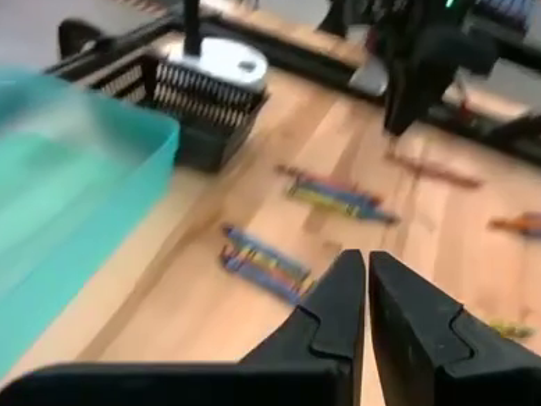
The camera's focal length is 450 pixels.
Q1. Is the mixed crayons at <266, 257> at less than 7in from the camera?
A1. no

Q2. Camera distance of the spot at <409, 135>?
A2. That's 579mm.

